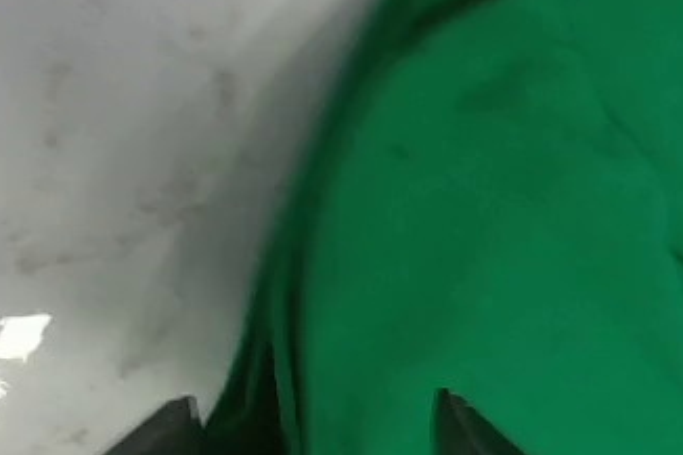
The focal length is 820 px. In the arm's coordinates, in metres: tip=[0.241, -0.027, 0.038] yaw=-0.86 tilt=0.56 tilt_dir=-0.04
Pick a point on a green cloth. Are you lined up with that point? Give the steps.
Green cloth: at (635, 191)
Going straight down, the gripper lands at: (264, 351)
Error right in the image ≈ 0.096 m
Error up in the image ≈ 0.020 m
Image right, in the arm's axes = (cos(yaw), sin(yaw)) = (cos(-0.86), sin(-0.86)) = (0.652, -0.758)
Image up, in the arm's axes = (-sin(yaw), cos(yaw)) = (0.758, 0.652)
Move = error right × image right + error up × image up = 0.096 × (0.652, -0.758) + 0.020 × (0.758, 0.652) = (0.078, -0.060) m
Goal = tip + move = (0.241, -0.027) + (0.078, -0.060) = (0.319, -0.087) m
Length of the move = √(0.078² + (-0.060)²) = 0.098 m
Lined up (within 0.02 m)? 0.098 ≥ 0.02, so no
